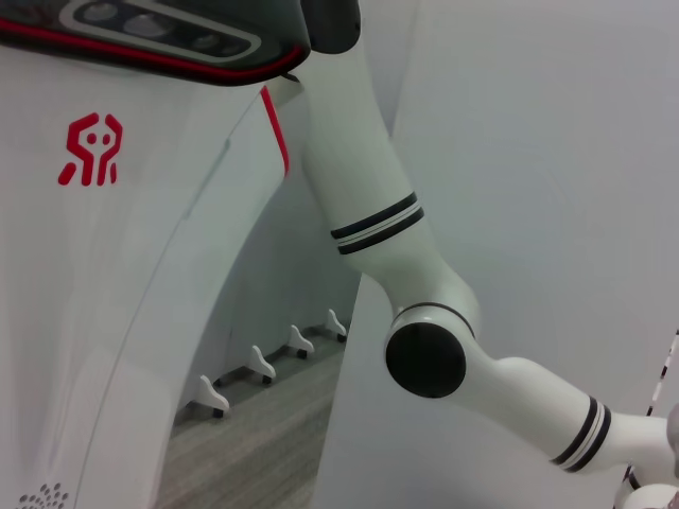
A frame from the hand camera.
Q: Can you tell if pixel 123,207 is closer to the camera than pixel 328,318? True or false?
A: True.
Q: What distance separates pixel 9,34 from the camera?
A: Pixel 9,34 sits about 18.5 cm away.
Q: What's the distance from my viewpoint to pixel 76,381?
A: I'd estimate 28.9 cm.
Q: Could you check which is nearer to the camera, pixel 432,210 or pixel 100,126?
A: Pixel 100,126, by the look of it.
Q: I want to know how far pixel 455,356 is from the camera.
A: About 48.2 cm from the camera.
Q: How far are pixel 455,356 and pixel 432,210 from each other?
A: Roughly 37.2 cm in a straight line.
